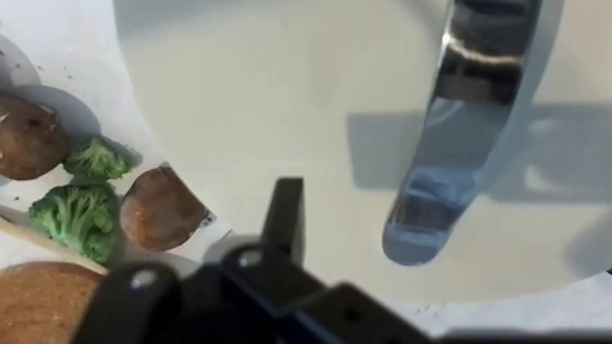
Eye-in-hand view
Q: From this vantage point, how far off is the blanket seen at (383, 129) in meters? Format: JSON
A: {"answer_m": null}
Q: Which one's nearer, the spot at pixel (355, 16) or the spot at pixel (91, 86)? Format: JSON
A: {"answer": "spot at pixel (355, 16)"}
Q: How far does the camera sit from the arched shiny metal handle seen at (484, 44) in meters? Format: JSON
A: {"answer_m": 0.138}
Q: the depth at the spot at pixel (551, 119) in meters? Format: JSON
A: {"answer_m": 0.170}
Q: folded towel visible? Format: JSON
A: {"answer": false}
